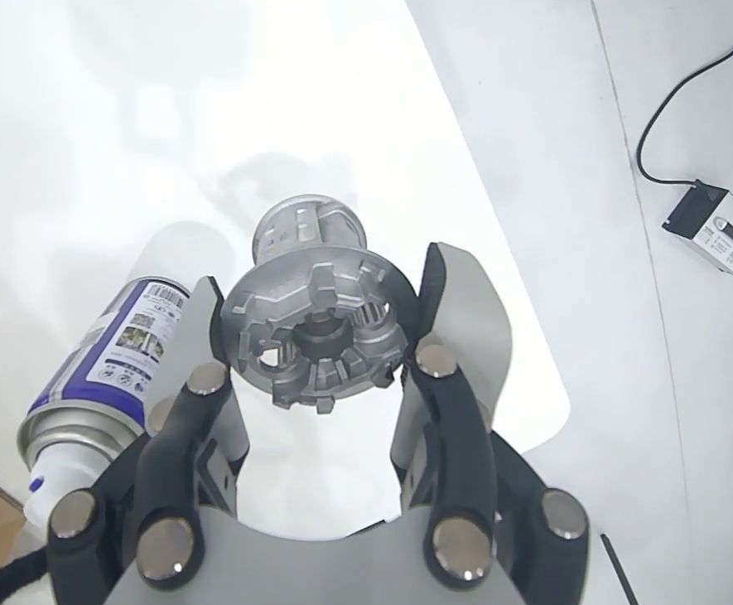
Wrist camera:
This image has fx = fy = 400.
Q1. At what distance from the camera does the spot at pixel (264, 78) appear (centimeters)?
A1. 15.5 centimeters

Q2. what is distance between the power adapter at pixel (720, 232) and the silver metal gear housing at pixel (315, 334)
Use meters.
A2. 1.212 meters

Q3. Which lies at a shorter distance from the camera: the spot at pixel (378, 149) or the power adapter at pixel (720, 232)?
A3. the spot at pixel (378, 149)

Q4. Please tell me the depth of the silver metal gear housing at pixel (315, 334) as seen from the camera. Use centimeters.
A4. 11.1 centimeters

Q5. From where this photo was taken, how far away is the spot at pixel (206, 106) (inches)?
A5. 6.2 inches

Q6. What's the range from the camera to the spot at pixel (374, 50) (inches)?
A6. 6.1 inches

